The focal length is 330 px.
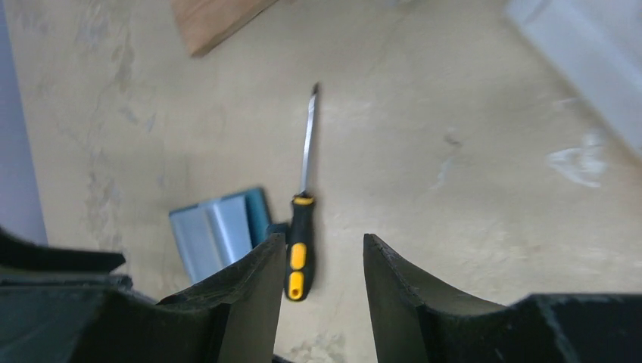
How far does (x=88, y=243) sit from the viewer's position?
20.62 inches

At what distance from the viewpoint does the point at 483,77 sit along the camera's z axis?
0.730ft

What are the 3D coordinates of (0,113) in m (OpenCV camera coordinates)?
(-0.542, -0.120, 0.540)

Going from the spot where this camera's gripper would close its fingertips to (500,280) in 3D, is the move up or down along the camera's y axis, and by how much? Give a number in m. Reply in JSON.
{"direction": "down", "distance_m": 0.045}

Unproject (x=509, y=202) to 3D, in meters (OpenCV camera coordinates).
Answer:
(0.129, 0.011, 0.230)

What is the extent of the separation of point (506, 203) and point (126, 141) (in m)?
0.439

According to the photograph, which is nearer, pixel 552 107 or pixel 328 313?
pixel 552 107

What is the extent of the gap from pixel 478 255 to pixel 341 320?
0.480 ft

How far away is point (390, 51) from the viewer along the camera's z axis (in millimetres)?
248

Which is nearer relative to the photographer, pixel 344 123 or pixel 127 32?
pixel 344 123

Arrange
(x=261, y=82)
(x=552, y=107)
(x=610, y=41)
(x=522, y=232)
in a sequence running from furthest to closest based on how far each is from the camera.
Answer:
(x=261, y=82) → (x=522, y=232) → (x=552, y=107) → (x=610, y=41)

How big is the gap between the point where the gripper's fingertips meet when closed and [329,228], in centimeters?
15.6

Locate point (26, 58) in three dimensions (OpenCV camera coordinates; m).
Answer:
(-0.465, -0.197, 0.502)

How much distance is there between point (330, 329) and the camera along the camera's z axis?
0.328 meters

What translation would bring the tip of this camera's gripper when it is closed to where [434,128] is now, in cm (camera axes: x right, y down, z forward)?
(8.1, -6.9, 9.6)

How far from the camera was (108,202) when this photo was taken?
47.1 cm

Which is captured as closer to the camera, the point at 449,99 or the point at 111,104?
the point at 449,99

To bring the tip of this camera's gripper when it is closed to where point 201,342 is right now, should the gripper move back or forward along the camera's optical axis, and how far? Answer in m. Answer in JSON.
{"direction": "back", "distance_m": 0.098}

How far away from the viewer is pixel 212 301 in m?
0.069

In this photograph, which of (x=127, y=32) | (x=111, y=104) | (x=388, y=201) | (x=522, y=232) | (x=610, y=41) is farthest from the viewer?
(x=111, y=104)

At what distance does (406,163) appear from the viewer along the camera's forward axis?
0.259m

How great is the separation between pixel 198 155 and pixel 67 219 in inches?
13.90

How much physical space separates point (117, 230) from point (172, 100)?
0.768 ft

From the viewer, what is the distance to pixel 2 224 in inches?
22.13

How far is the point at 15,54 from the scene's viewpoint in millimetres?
515

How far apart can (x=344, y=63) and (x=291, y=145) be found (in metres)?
0.088

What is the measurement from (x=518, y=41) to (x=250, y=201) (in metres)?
0.257
